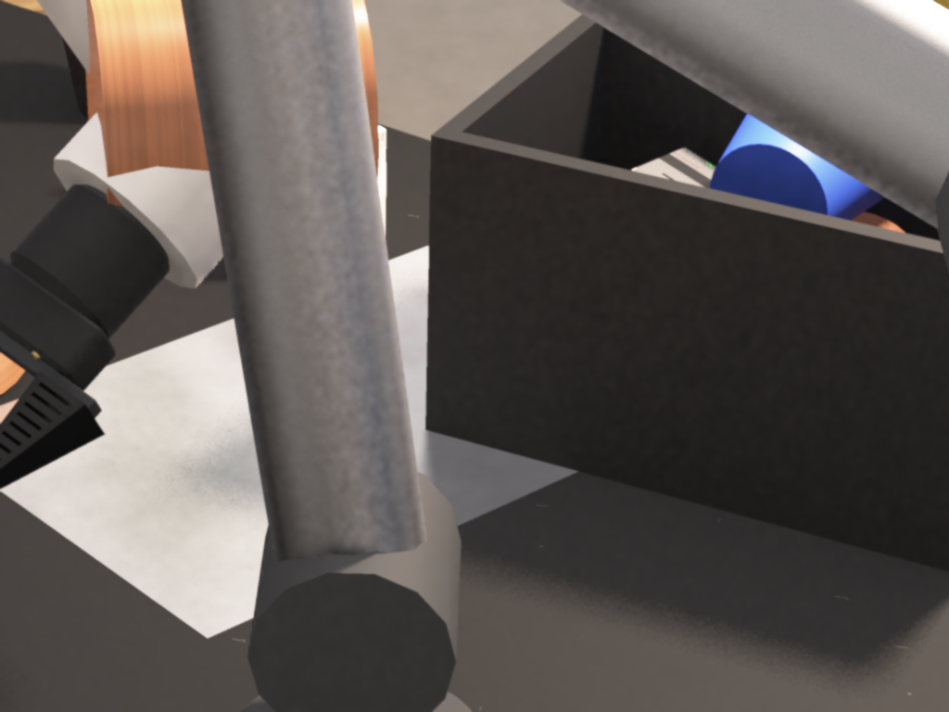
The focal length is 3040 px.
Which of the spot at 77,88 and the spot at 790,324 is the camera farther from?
the spot at 77,88
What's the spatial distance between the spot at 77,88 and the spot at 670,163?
around 47 cm
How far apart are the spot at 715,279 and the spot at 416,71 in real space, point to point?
around 282 cm
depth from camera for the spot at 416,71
around 427 cm
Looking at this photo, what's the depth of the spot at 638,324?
around 151 cm
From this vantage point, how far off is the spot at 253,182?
around 114 cm
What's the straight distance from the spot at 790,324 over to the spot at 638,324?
around 8 cm
